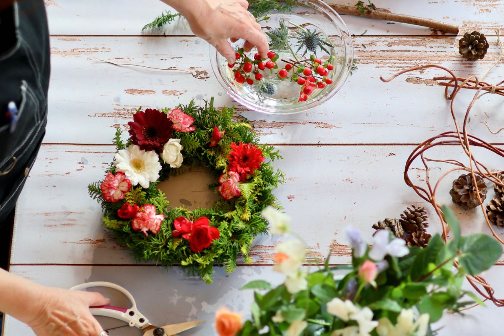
<question>Which is farther away in this picture, the wooden stick or the pink carnation at (x=147, y=220)?</question>
<answer>wooden stick</answer>
<question>distance camera the pine cone at (x=468, y=191)
Measure in m. Leave out the unit.</question>
<answer>0.946</answer>
<question>depth of the surface at (x=237, y=175)
Measure in m. Leave out the unit.</question>
<answer>0.906</answer>
<question>Estimate the distance between the camera and the floral wreath. Measure in m. Leave out the unit.</question>
<answer>0.918</answer>
<question>camera to the surface at (x=381, y=40) distance pls
Measure in m. Leave out the unit.</question>
<answer>1.028</answer>
<question>Quick one: depth of the surface at (x=61, y=197) (m)? Leave out the unit.</question>
<answer>0.974</answer>
<question>If I drew a straight line from the pine cone at (x=468, y=191) to the pink carnation at (x=147, y=220), how long would it be (m)? Leave out the unit.</question>
<answer>0.478</answer>
<question>depth of the surface at (x=195, y=112)
Measure in m. Leave out the unit.</question>
<answer>0.953</answer>
